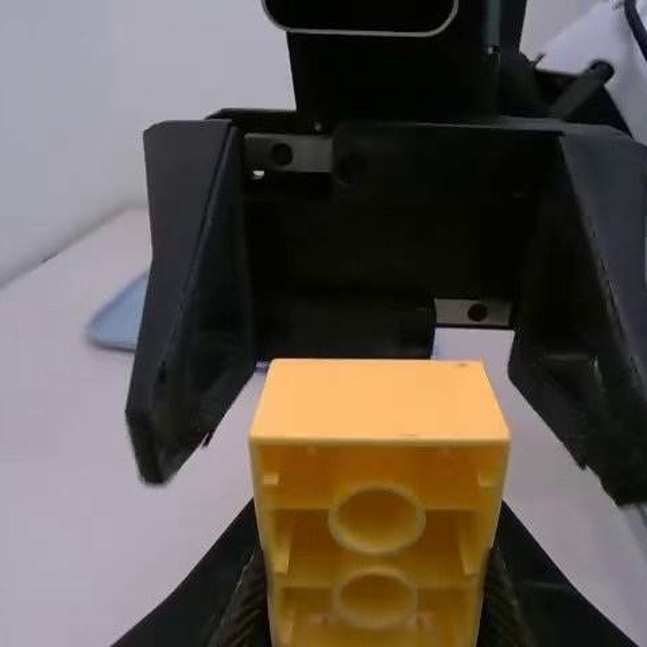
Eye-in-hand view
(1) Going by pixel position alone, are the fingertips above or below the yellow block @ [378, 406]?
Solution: below
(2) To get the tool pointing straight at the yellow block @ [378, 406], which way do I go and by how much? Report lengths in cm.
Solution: right by 0.2 centimeters and up by 3.4 centimeters
